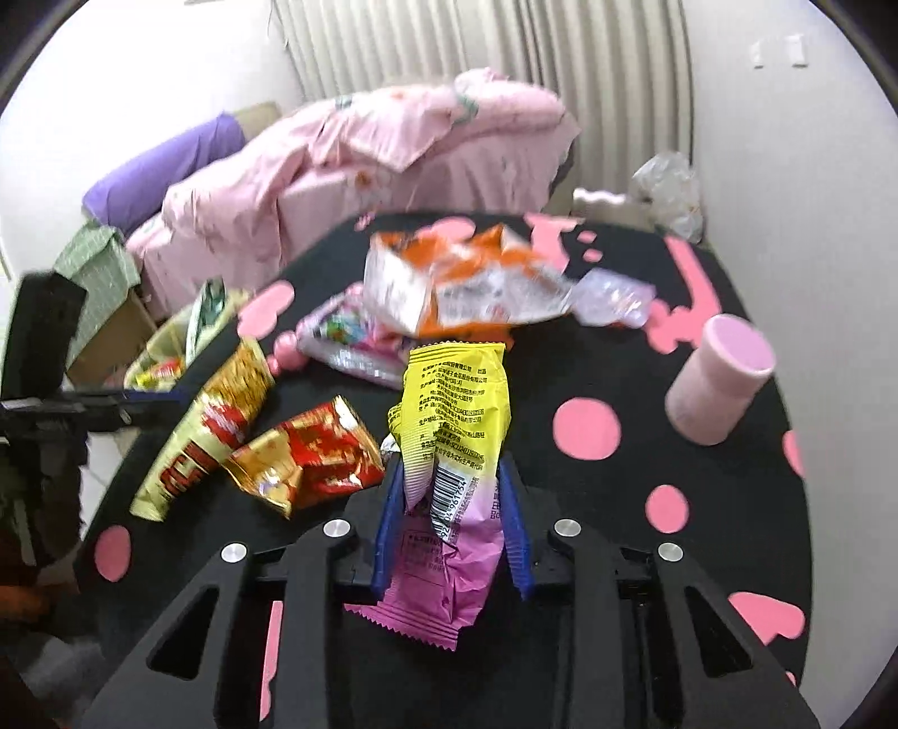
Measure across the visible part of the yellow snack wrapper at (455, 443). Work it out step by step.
Actual size ≈ 3.5 cm
Opposite edges: (398, 443), (502, 443)
Size in pixels = 502 - 398 = 104 px
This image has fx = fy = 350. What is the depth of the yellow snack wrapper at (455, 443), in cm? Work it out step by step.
Depth = focal length · actual size / size in pixels = 350 · 3.5 / 104 = 11.8 cm
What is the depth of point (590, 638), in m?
0.043
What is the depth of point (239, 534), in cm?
16.3
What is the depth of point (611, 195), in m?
1.776
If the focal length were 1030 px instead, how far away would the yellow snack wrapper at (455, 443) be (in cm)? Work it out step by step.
Depth = focal length · actual size / size in pixels = 1030 · 3.5 / 104 = 34.7 cm
